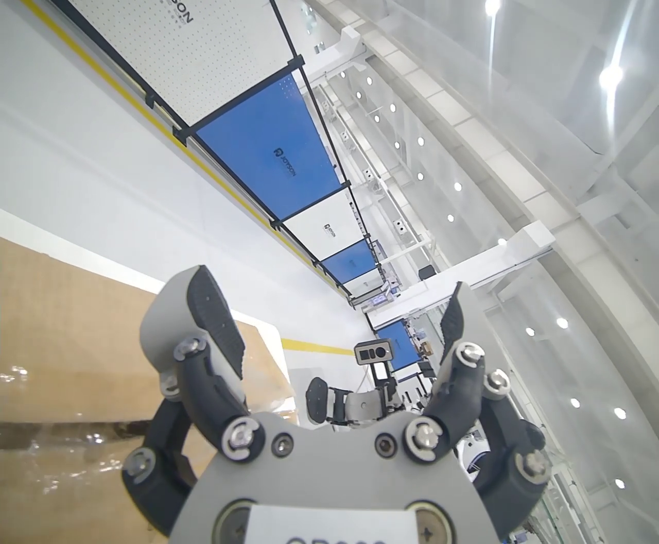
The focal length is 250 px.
what depth is the point at column 444, row 37 at 6.8m
In terms of distance from the camera, does the point at column 585, row 214 exceed the point at column 193, row 83? (Y/N) Y
need distance the point at column 144, row 70 to the point at column 524, row 347 10.4m
which of the point at column 524, row 347 and the point at column 568, row 190 does the camera see from farther away The point at column 524, row 347
How far would I have to move to get from the point at column 568, row 190 to the point at column 585, row 214 in a straight line? 0.7m
how far away is the point at column 144, row 70 from the camera in this shot 1.5m
Estimate the distance between the camera and the point at column 293, row 214. 3.1m
Please estimate how far the point at column 444, row 37 lies from the point at column 193, row 83. 8.7m
